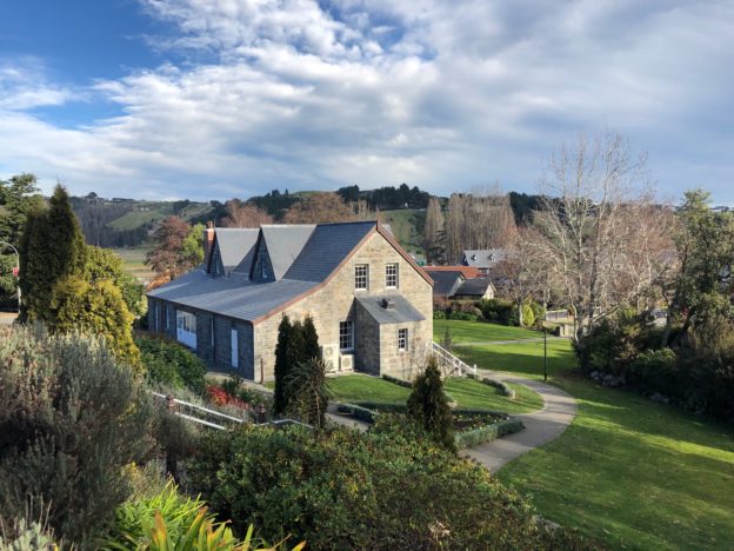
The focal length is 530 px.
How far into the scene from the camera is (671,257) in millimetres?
34812

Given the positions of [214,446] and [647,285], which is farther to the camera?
[647,285]

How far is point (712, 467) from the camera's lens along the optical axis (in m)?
16.2

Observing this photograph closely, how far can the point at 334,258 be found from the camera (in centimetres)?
2891

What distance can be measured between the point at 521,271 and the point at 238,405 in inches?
1861

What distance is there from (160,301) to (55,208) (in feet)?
89.1

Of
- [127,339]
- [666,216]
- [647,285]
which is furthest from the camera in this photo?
[666,216]

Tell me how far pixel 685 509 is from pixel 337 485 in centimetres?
1049

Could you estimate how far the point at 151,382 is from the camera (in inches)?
574

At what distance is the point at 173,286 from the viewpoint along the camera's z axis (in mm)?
39062

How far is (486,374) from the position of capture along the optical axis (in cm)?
3047

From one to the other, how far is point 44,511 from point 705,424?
24.8m

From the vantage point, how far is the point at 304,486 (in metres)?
6.50

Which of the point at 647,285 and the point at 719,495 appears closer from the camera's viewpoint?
the point at 719,495

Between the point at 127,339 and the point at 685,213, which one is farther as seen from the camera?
the point at 685,213

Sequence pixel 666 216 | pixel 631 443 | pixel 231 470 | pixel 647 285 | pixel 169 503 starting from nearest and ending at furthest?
pixel 169 503, pixel 231 470, pixel 631 443, pixel 647 285, pixel 666 216

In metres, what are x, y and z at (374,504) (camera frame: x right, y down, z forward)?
(0.09, 2.58, 6.00)

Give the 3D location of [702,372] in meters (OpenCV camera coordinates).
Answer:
(14.62, 4.23, 23.17)

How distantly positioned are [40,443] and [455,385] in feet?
74.6

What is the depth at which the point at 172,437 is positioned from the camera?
31.3 feet

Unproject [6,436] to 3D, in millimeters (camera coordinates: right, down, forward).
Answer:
(-3901, 1737, 5758)

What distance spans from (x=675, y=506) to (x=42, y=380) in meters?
13.6

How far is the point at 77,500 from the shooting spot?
16.7 feet
